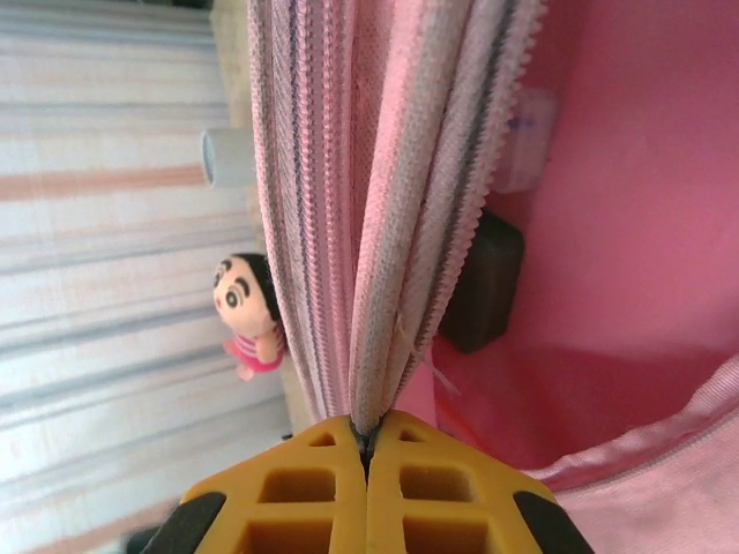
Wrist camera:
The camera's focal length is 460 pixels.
[request] What distance is the spot at (36, 473) from the camera at?
[reply] 633 mm
[request] Quick one: depth of the spot at (105, 491)?
[reply] 671 mm
[request] How far back from the lens is the spot at (82, 468)?
[reply] 658 mm
[request] What's the depth to the spot at (318, 178)?
[reply] 82 mm
[request] I'd like the distance from the camera to the spot at (29, 479).
[reply] 629 mm
[request] camera to the spot at (244, 171) distance pls
[reply] 588 mm
[request] Give me the range from the camera to the spot at (248, 464).
[reply] 71 mm
